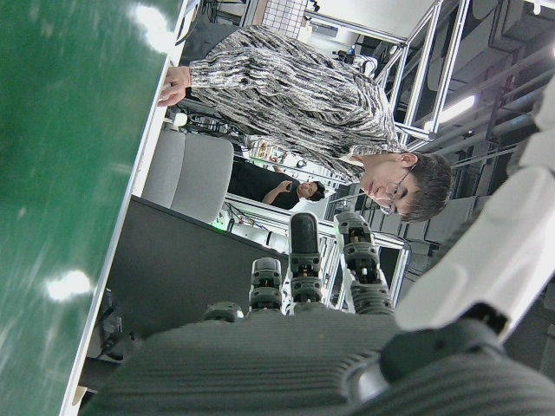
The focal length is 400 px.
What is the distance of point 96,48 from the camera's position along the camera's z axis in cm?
15.6

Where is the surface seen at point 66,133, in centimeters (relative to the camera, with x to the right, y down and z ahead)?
(-7.8, -2.8, 14.8)

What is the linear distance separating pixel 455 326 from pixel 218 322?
60 millimetres

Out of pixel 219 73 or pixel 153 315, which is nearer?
pixel 153 315

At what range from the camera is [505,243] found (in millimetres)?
77

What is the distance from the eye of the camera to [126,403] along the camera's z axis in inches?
3.44

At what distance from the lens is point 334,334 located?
0.10 metres

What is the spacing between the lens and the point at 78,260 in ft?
0.67

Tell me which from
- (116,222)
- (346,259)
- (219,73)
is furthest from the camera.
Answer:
(219,73)

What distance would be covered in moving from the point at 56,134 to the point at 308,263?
14.3 centimetres

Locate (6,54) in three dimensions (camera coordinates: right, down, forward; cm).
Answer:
(-7.1, -4.1, 10.5)

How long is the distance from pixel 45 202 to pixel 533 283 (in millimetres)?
152

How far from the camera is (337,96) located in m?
1.29

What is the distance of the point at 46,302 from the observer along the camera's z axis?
17.5 centimetres

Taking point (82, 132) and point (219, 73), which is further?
point (219, 73)

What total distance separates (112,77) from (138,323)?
52.6 cm

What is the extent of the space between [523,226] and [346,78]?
132.1cm

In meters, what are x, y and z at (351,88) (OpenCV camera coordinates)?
(0.234, -0.393, 1.293)

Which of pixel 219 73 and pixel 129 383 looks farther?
pixel 219 73

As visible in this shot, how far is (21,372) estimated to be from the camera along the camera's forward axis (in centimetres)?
16.9

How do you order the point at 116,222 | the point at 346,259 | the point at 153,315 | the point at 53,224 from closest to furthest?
the point at 53,224
the point at 346,259
the point at 116,222
the point at 153,315

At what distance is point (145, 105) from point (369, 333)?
0.20 m

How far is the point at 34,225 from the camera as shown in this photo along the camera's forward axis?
0.14m
